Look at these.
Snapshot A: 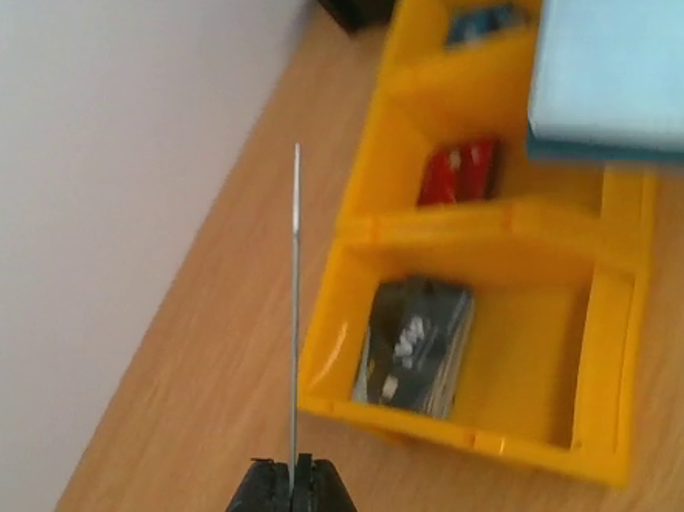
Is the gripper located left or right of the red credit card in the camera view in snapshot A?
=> Left
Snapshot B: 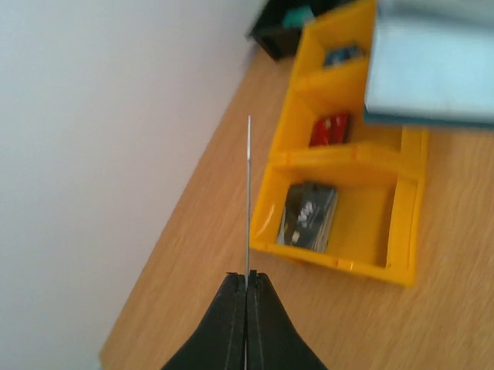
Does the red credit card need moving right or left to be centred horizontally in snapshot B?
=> Left
